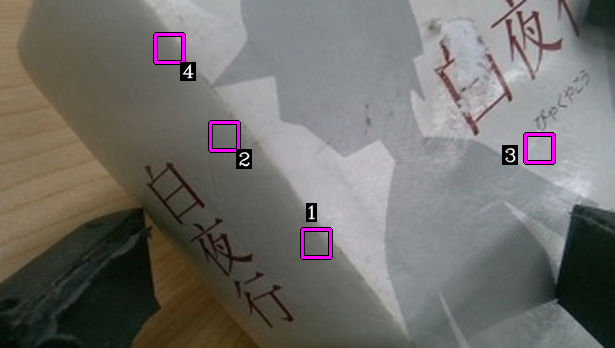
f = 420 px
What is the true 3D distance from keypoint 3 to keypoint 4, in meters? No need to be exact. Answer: 0.08 meters
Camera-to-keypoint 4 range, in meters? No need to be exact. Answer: 0.06 meters
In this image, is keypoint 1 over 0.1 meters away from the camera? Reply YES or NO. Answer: NO
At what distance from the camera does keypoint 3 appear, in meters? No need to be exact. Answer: 0.10 meters
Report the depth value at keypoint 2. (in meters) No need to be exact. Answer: 0.06 meters
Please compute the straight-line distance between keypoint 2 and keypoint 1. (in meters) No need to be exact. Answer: 0.02 meters
